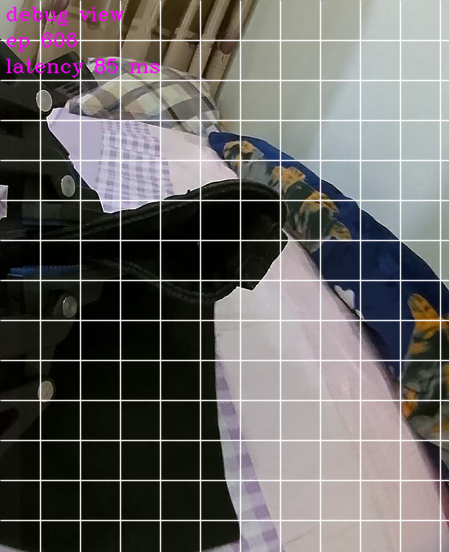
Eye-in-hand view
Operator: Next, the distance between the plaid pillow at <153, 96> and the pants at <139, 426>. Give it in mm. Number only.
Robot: 862
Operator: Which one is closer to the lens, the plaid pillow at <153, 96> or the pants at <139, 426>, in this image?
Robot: pants
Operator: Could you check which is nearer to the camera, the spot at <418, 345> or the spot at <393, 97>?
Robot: spot at <418, 345>
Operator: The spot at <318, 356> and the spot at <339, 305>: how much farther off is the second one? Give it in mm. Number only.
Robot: 88
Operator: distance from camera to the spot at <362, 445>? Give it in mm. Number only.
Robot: 239
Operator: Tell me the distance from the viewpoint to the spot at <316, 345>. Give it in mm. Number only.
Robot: 327
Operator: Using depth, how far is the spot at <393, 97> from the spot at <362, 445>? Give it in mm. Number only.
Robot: 604
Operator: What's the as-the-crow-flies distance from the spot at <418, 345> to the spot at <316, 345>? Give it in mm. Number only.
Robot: 140
